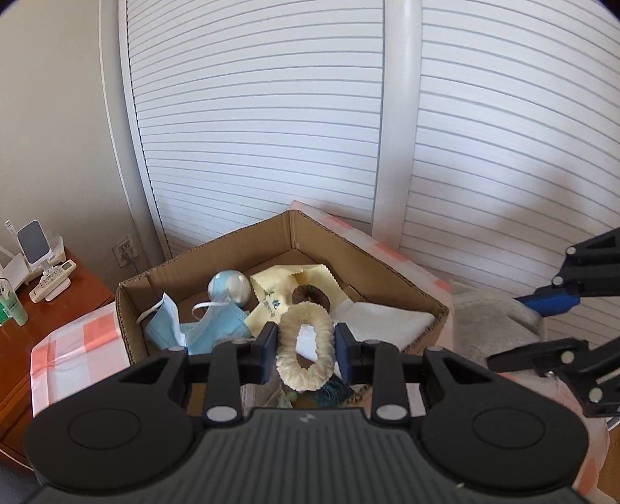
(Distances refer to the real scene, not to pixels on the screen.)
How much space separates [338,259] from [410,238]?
16.9 centimetres

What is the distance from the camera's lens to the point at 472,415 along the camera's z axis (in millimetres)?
53

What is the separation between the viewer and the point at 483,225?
0.372 m

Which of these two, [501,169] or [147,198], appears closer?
[501,169]

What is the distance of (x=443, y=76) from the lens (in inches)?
11.33

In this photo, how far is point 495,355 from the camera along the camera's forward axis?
0.119 m

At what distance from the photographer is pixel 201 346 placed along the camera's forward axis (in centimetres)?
24.4

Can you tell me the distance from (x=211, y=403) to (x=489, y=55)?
0.422 meters

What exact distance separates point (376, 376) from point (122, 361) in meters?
0.323

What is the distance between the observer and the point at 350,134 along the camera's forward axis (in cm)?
43.8

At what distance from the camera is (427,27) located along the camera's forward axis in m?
0.257

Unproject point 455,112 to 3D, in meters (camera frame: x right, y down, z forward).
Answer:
(0.195, -0.194, 0.308)

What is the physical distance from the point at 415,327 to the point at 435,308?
31mm

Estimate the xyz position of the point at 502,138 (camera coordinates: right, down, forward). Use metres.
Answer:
(0.257, -0.160, 0.291)

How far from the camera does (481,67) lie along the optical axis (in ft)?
0.832

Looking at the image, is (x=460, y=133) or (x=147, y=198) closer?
(x=460, y=133)

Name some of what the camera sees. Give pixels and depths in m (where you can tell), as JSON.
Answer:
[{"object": "open brown cardboard box", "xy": [248, 248], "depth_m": 0.374}, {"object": "cream fluffy ring-shaped scrunchie", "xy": [306, 349]}]

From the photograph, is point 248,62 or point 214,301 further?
point 248,62
